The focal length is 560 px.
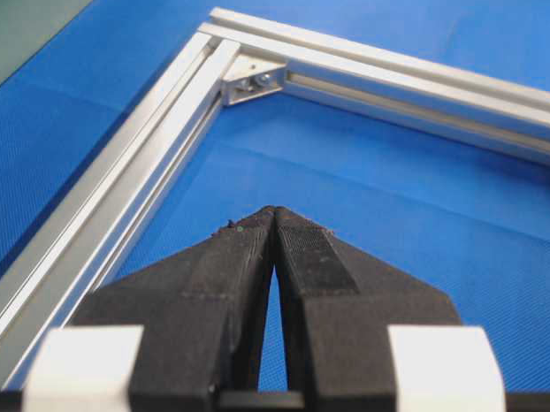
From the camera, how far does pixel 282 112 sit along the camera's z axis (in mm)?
336

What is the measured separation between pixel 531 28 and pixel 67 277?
14.31 inches

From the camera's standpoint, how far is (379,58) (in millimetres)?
326

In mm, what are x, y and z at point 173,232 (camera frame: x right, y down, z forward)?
(-50, 13, 277)

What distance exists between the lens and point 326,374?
0.066 meters

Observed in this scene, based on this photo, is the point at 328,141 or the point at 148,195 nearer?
the point at 148,195

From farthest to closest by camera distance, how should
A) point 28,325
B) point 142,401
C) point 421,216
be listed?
point 421,216, point 28,325, point 142,401

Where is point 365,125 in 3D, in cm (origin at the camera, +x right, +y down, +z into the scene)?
(5.4, -4.8, 33.4)

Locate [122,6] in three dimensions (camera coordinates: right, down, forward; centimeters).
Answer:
(-10.8, -14.1, 39.5)

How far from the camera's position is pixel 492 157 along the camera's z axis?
0.325 m

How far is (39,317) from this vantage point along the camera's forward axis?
22.4 centimetres

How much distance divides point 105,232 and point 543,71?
0.306 meters

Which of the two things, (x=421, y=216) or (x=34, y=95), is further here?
(x=34, y=95)

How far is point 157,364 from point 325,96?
0.284 metres

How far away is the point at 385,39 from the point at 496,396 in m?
0.358

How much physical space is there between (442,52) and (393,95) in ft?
0.286

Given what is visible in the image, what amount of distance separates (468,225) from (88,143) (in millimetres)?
209

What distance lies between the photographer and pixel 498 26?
16.13 inches

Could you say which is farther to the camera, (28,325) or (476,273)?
(476,273)

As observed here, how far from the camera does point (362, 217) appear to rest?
0.956ft

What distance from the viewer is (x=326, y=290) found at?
3.30 inches

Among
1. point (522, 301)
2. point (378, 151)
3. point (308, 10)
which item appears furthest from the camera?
point (308, 10)

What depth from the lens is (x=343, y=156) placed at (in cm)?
31.7
